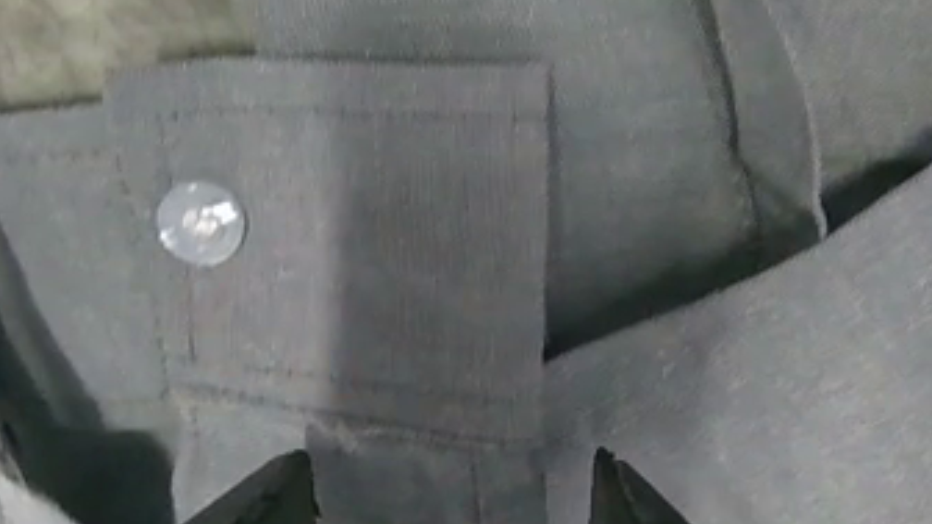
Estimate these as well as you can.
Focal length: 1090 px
[request] After rotating the photo 90 degrees counterclockwise, is the buttoned cuff at (x=381, y=189) lower or higher than the button at (x=201, y=223)?
1: lower
2: higher
[reply] 2
[request] Which way, right or left in the camera's view, would the buttoned cuff at (x=381, y=189) move if kicked on the side turned toward the button at (x=201, y=223)?
1: right
2: left
[reply] 1
